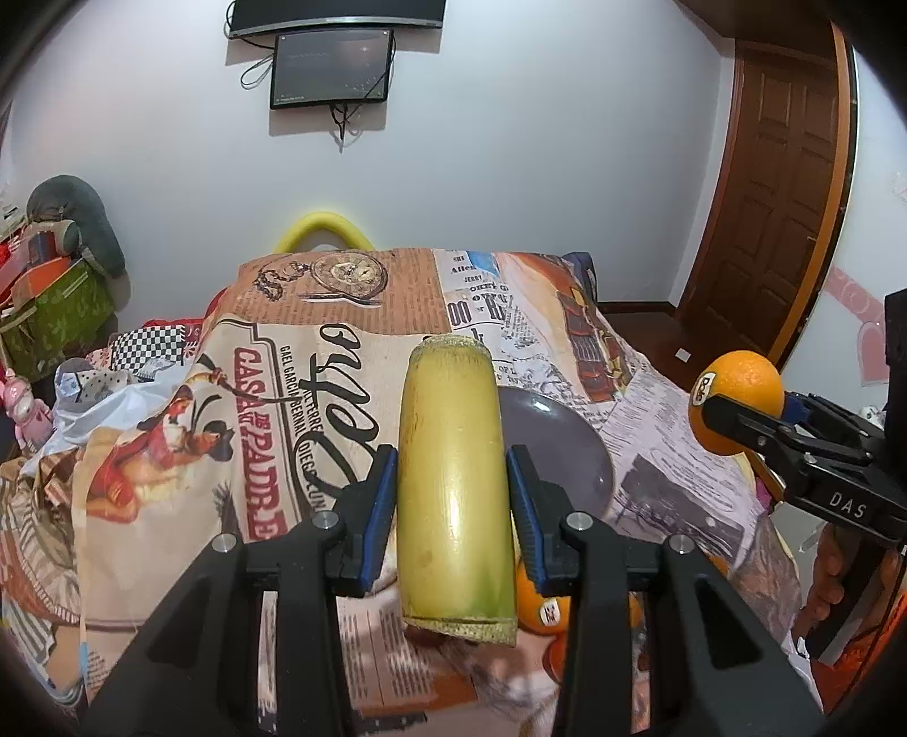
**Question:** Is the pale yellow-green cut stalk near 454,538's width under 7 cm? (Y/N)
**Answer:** Y

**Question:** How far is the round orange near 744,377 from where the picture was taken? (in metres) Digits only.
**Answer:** 0.131

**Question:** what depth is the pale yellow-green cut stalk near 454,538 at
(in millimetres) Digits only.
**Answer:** 88

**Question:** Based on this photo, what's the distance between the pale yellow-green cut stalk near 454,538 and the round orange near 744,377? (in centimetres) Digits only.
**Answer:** 15.9

